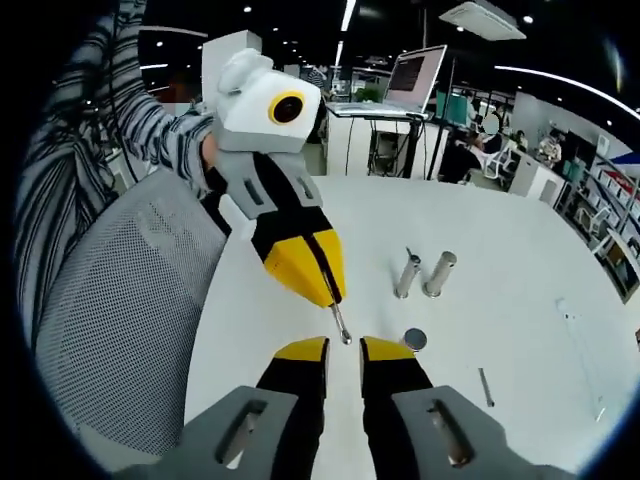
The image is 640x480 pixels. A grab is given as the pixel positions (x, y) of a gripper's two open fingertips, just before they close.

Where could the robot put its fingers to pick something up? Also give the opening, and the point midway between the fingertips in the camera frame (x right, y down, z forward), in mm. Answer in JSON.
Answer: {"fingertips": [[426, 266], [454, 282]], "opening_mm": 41, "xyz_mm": [129, 37, 231]}

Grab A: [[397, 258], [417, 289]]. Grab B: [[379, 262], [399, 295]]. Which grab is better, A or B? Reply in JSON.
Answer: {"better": "A", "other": "slips"}

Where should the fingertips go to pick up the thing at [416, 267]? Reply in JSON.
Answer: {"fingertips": [[391, 286], [423, 273]]}

